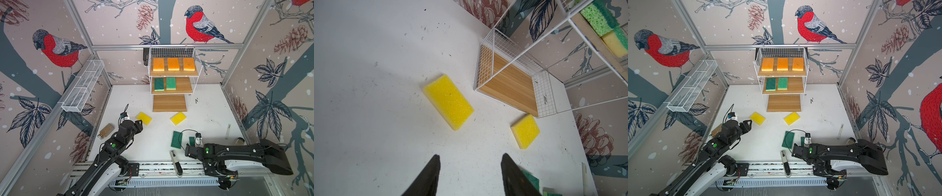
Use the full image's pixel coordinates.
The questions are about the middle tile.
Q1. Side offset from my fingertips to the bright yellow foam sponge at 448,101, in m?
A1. Best guess: 0.048 m left.

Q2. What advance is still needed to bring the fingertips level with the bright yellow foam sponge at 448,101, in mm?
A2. Looks like 163 mm.

